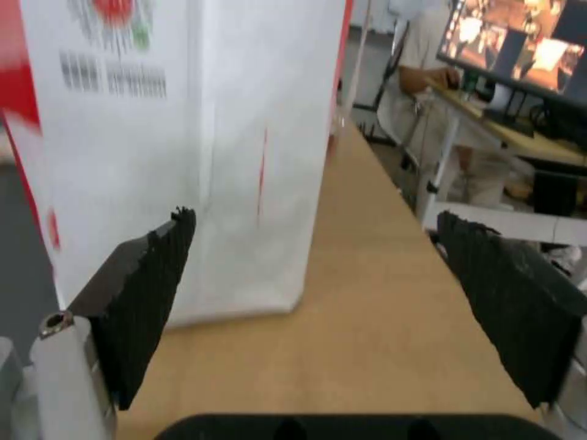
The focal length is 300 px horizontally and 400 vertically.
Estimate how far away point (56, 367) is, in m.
0.062
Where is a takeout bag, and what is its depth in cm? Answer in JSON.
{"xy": [183, 153], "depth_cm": 20.7}
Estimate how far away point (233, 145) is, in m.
0.214
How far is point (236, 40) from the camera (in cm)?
19.3
